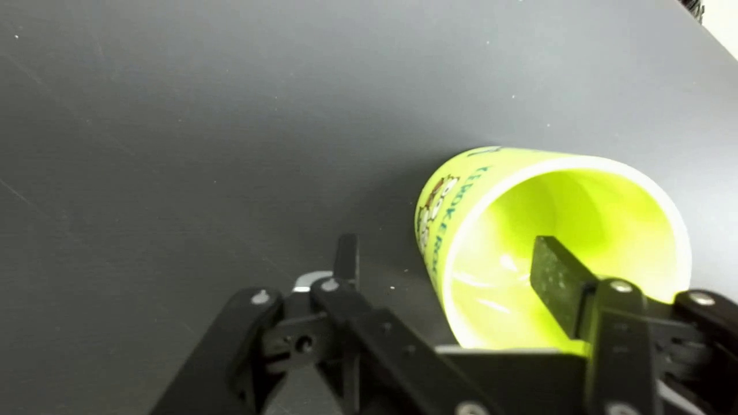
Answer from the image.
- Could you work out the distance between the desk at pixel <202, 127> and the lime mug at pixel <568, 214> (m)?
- About 0.19 metres, straight-line.
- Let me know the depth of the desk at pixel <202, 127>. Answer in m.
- That's 0.23 metres.
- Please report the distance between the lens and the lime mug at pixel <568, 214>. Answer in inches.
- The lime mug at pixel <568, 214> sits about 8 inches away.
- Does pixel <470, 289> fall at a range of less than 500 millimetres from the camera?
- yes
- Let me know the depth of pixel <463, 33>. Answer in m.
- Roughly 0.22 metres from the viewpoint.
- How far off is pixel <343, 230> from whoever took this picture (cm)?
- The depth is 24 centimetres.
